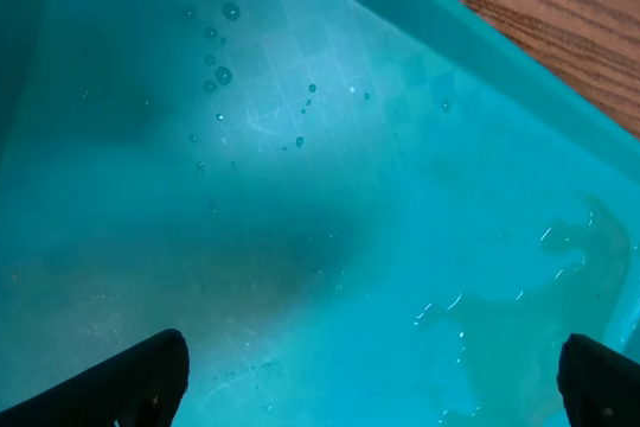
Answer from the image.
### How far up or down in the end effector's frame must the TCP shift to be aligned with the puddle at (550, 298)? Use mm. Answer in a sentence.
In the end effector's frame, the vertical correction needed to align with the puddle at (550, 298) is 86 millimeters down.

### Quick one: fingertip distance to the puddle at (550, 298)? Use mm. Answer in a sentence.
The Euclidean distance from the gripper fingertips to the puddle at (550, 298) is 193 millimeters.

